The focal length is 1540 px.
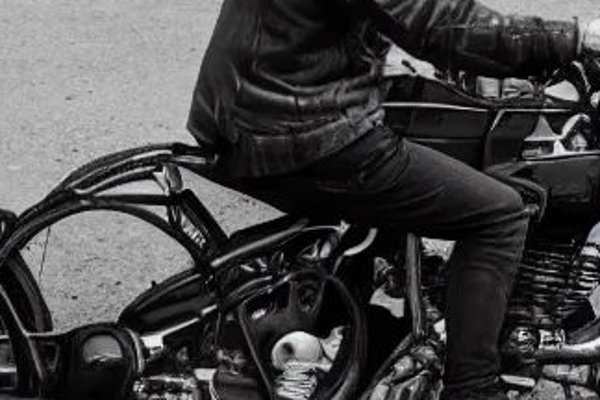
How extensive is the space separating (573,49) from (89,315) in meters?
2.12

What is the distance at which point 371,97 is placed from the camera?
3.62 metres

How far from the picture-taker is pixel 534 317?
3971mm

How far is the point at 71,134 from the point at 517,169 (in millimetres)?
3204

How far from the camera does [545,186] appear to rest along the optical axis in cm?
386

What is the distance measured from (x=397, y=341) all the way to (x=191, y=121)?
761mm

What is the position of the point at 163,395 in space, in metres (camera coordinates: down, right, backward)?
(0.47, -0.33, -3.72)

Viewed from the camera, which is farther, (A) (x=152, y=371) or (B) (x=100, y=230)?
(B) (x=100, y=230)

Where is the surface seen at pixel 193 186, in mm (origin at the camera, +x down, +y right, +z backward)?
(-55, -419, -6057)

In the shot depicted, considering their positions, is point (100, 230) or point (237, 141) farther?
point (100, 230)

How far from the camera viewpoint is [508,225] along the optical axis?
3675mm

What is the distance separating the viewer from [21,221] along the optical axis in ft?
11.7

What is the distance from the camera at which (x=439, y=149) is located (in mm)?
3830

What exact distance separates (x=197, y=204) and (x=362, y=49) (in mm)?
543

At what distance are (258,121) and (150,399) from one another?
723mm

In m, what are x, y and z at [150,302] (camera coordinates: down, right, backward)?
(0.25, -0.36, -3.73)

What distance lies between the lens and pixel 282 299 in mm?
3769

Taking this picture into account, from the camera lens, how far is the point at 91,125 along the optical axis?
6783mm

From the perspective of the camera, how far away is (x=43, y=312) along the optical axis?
366 cm

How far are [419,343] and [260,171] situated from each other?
2.03ft

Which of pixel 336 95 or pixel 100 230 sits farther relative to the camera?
pixel 100 230
